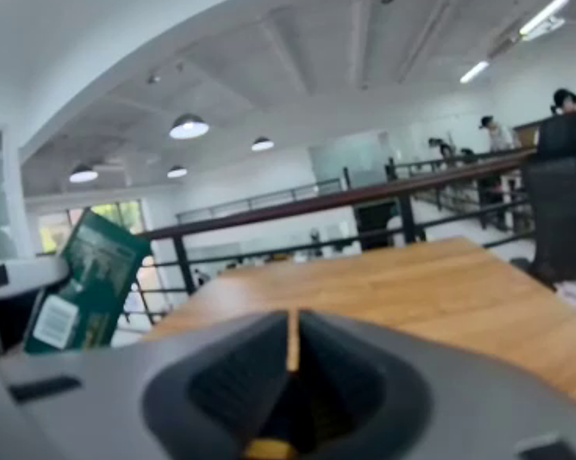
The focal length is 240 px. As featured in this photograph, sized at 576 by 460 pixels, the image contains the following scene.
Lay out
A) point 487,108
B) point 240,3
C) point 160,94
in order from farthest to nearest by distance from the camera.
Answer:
point 487,108
point 160,94
point 240,3

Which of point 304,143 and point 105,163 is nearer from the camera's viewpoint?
point 105,163

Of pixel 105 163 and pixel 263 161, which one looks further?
pixel 263 161

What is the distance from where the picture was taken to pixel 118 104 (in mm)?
3860

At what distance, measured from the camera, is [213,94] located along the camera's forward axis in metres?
4.731

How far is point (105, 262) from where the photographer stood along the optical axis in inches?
8.27

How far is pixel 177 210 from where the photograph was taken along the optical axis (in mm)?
7326

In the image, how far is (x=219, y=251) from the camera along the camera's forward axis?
23.520 feet

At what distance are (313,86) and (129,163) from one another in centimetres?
507.2

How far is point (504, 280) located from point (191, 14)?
1798 millimetres

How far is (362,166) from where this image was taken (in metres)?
6.185

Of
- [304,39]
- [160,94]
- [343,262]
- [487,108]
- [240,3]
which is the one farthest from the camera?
[487,108]

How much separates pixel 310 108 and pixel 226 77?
2.692 m

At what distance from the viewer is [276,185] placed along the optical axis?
6.787 m

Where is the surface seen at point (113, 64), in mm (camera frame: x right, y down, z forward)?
(-1213, -1077, 1150)

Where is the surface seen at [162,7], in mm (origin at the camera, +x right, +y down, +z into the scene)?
(-829, -1381, 994)

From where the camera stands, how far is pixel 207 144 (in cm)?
679.2

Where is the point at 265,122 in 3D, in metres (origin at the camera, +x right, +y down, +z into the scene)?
(-0.677, -3.103, 6.353)

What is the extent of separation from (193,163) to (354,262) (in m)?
7.324

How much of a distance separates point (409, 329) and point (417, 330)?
16 millimetres

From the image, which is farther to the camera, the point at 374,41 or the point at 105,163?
the point at 105,163

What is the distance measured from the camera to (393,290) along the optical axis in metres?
0.579

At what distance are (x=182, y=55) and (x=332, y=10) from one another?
2.596 metres
